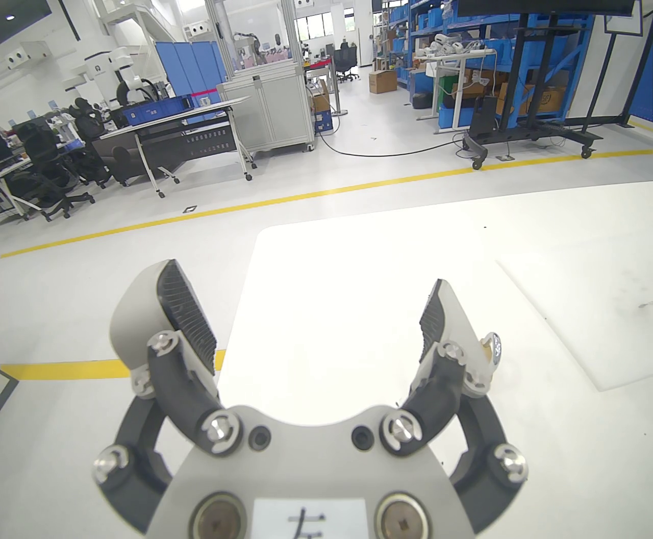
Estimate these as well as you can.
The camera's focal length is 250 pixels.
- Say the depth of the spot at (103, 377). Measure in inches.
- 44.1 in
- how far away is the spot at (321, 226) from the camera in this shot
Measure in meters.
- 0.482 m
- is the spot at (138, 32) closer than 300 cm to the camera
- no
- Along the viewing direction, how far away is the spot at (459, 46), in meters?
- 2.403 m
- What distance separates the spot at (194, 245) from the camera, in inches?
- 72.3 in
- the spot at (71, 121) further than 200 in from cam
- no
